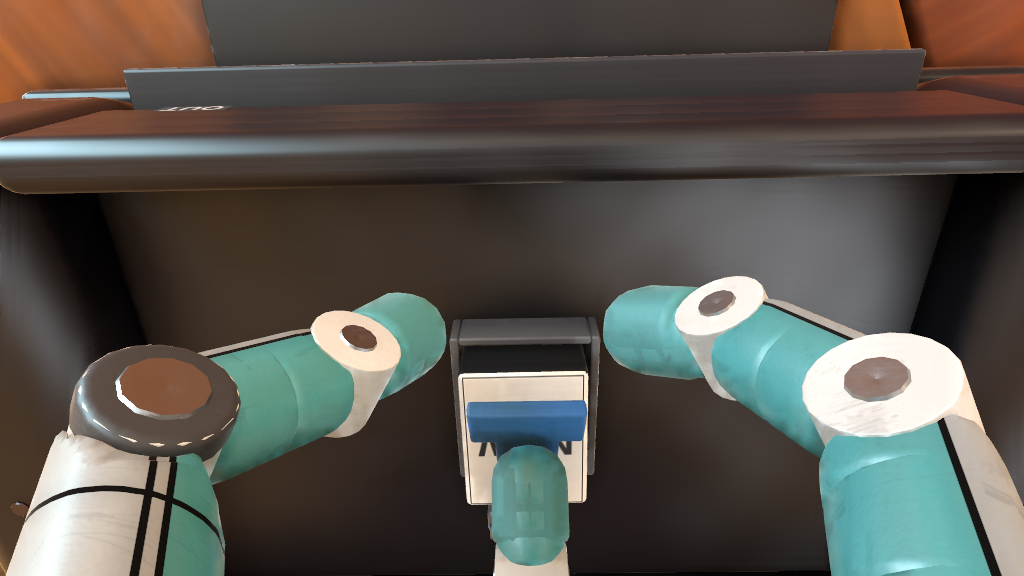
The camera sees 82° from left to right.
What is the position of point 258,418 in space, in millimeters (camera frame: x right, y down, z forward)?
(-35, 18, 81)

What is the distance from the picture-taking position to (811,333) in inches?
3.37

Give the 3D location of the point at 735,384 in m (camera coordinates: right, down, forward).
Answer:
(0.036, 0.015, 0.094)

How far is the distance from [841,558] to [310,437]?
7.2cm

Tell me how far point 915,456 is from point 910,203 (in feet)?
0.51

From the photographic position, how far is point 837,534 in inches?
2.47

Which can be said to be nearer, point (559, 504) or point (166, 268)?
point (559, 504)

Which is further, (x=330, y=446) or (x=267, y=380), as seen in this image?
(x=330, y=446)

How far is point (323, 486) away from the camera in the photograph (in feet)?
0.78

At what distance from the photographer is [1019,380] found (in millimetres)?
174

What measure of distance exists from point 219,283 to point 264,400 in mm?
134

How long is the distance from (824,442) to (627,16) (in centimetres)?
19.1

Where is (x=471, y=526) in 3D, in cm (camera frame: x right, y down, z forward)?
(-1.7, 10.0, 24.7)

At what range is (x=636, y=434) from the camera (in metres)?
0.23

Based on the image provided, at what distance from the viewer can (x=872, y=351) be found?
0.08 metres

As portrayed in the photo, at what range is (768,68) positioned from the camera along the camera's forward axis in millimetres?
198

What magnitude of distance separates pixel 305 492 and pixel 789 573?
0.21 meters

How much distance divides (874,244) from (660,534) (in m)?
0.14

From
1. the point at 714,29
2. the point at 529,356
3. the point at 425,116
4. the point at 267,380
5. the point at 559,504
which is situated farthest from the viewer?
the point at 714,29

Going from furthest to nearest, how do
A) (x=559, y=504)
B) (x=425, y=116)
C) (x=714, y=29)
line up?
(x=714, y=29) → (x=425, y=116) → (x=559, y=504)

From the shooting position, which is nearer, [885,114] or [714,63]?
[885,114]

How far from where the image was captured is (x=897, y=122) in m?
0.14

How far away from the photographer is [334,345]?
9.8 cm
